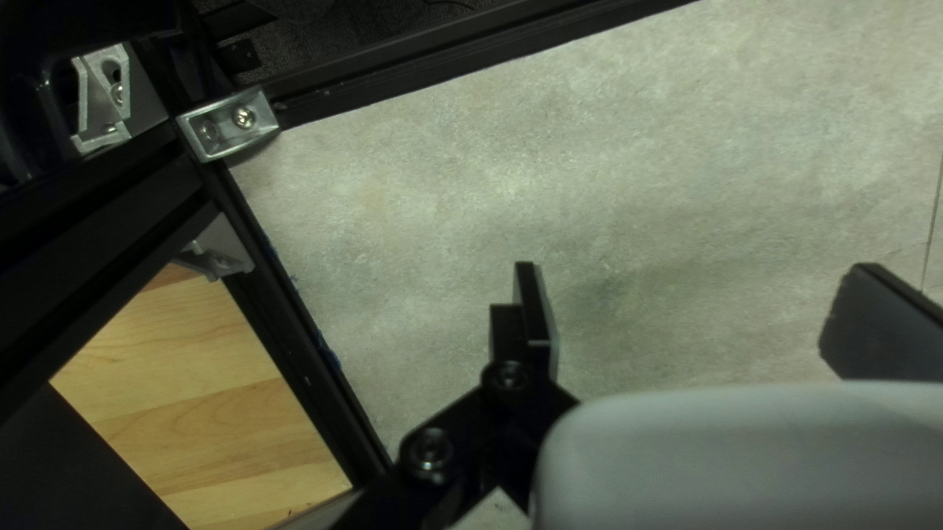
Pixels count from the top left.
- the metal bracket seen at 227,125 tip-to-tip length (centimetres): 3.4
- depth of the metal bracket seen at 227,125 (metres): 0.212
